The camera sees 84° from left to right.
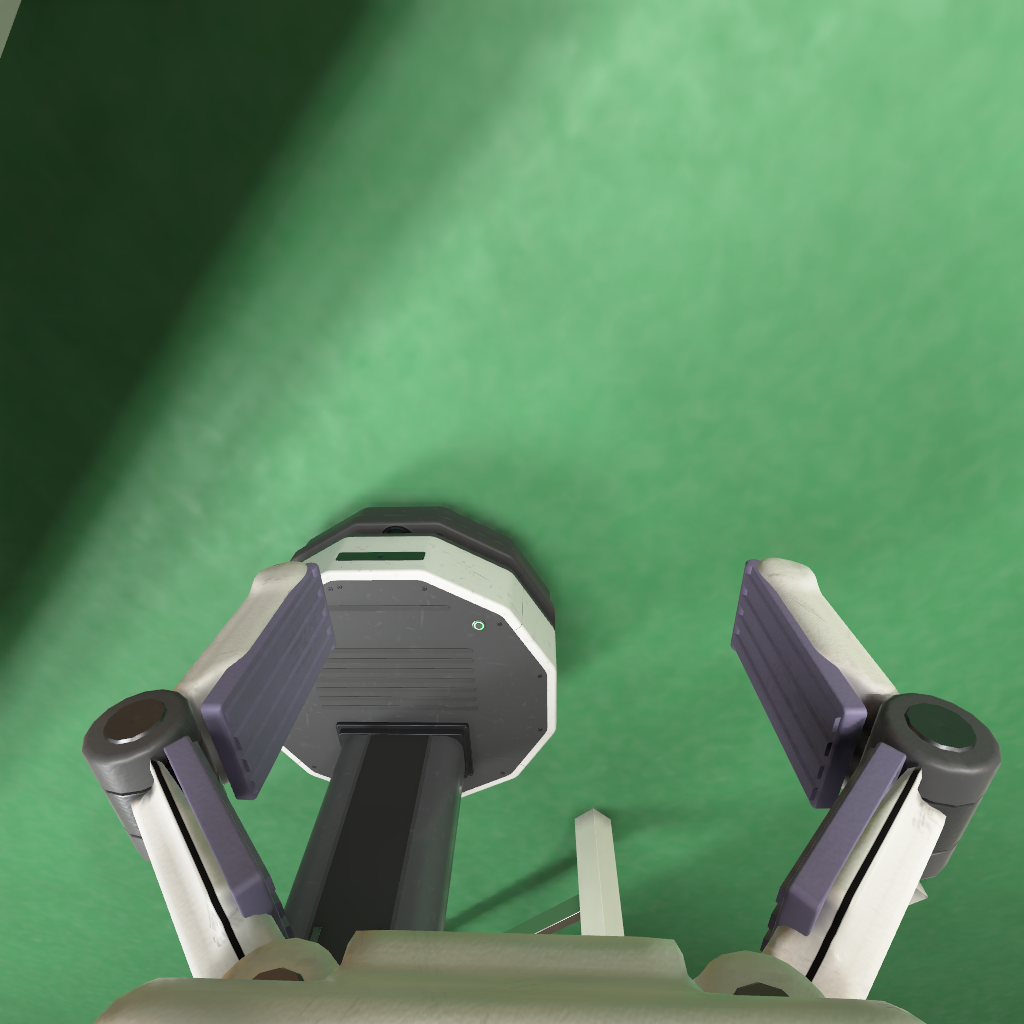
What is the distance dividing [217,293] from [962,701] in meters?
1.721

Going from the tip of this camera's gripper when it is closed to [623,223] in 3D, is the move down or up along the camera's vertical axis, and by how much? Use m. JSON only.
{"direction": "up", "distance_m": 0.449}

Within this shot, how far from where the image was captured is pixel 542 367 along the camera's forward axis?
949mm

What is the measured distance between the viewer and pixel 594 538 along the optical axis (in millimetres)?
1107

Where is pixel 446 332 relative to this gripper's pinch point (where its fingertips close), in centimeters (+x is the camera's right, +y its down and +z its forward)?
(-11.1, -31.5, 79.2)

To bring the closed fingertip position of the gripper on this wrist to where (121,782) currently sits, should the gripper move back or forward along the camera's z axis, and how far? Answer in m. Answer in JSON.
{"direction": "back", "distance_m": 0.050}

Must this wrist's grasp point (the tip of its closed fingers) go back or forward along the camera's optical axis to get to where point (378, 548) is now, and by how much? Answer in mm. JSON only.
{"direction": "forward", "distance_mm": 778}

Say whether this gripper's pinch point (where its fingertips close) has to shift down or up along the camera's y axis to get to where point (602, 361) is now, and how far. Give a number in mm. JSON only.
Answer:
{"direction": "up", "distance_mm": 271}

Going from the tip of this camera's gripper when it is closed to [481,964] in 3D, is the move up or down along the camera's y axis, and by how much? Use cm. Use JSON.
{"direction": "down", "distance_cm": 2.0}

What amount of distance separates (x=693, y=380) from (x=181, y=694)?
0.959 m

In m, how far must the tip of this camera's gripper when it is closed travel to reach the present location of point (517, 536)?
0.977

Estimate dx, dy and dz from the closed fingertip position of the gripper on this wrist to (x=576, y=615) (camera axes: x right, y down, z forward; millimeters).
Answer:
(133, 198, 1067)

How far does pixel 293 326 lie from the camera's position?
36.68 inches

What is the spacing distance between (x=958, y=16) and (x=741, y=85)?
10.45 inches

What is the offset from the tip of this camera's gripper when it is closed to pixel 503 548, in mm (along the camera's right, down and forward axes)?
(-19, 44, 879)

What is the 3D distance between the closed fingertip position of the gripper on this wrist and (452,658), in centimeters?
83.4

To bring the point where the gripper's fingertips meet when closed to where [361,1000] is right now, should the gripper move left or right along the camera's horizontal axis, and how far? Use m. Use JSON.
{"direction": "left", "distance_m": 0.016}

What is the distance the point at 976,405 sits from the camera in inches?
37.45

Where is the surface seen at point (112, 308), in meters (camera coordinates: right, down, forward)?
(-0.655, -0.334, 0.929)

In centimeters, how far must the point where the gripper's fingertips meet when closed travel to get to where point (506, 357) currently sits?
85.5
